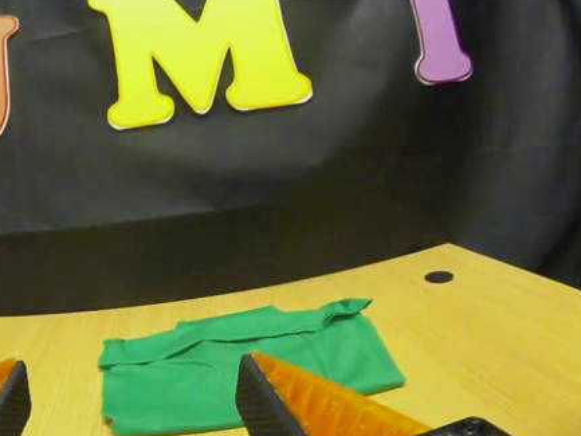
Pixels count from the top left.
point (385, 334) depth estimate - 0.552 meters
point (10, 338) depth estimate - 0.533 meters
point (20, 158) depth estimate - 0.592 meters
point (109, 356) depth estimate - 0.504 meters
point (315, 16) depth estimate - 0.687 meters
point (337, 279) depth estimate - 0.757 meters
